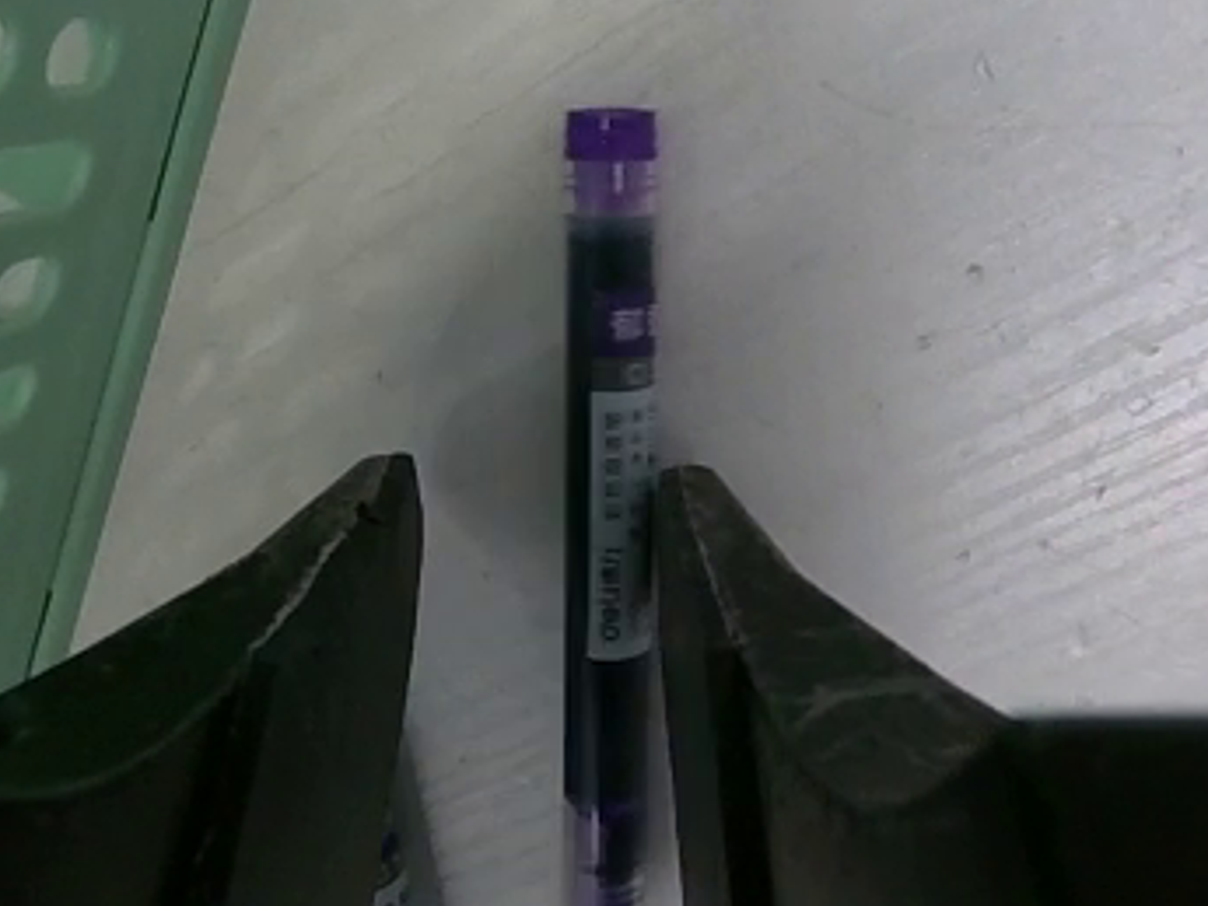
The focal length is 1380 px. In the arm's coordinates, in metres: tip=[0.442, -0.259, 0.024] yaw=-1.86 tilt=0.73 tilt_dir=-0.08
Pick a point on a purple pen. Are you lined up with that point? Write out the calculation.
Purple pen: pixel (607, 400)
Going straight down, the gripper lands at: (538, 486)
Offset right in the image ≈ 0.009 m
Offset up in the image ≈ 0.011 m
Image right, in the arm's axes = (cos(yaw), sin(yaw)) = (cos(-1.86), sin(-1.86)) = (-0.285, -0.958)
Image up, in the arm's axes = (-sin(yaw), cos(yaw)) = (0.958, -0.285)
Move = offset right × image right + offset up × image up = 0.009 × (-0.285, -0.958) + 0.011 × (0.958, -0.285) = (0.008, -0.012) m
New position = tip + move = (0.442, -0.259) + (0.008, -0.012) = (0.450, -0.271) m
Length of the move = √(0.008² + (-0.012)²) = 0.014 m
Lined up (within 0.02 m)? 0.014 < 0.02, so yes
